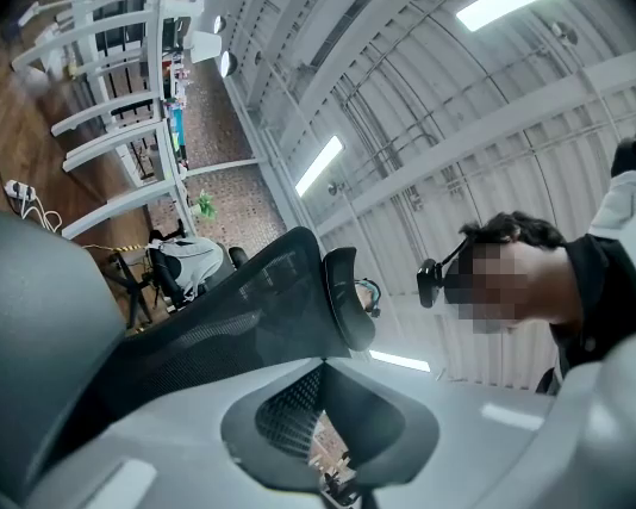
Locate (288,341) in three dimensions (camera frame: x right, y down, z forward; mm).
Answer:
(-65, 194, 372)

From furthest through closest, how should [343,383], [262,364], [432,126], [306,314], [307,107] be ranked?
1. [307,107]
2. [432,126]
3. [306,314]
4. [262,364]
5. [343,383]

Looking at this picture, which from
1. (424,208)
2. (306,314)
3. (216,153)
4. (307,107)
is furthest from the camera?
(216,153)

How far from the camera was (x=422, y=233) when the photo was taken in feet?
6.413

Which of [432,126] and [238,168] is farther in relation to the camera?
[238,168]

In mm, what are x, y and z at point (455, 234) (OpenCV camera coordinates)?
(1463, -231, 1647)

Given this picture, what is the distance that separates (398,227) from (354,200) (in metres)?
0.655

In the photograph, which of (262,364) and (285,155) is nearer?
(262,364)

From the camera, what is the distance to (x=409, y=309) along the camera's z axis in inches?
86.46

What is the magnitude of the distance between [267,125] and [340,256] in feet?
13.073

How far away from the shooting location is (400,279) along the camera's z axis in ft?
7.959

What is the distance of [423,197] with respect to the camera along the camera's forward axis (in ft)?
5.895

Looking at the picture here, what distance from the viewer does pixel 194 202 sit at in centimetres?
259.6

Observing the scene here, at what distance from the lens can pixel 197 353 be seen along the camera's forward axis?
0.752 ft

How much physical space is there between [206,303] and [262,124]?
13.908ft

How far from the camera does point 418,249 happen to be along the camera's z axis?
2.063 metres

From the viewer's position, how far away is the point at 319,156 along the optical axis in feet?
6.636

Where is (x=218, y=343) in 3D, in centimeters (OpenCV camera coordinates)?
(-16.5, 14.7, 25.6)

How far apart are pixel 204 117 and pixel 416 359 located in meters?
5.764

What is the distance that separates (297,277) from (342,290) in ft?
0.565

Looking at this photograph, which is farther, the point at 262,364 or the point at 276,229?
the point at 276,229

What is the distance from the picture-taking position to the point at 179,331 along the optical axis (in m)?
0.214

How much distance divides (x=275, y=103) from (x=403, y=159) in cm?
275.5
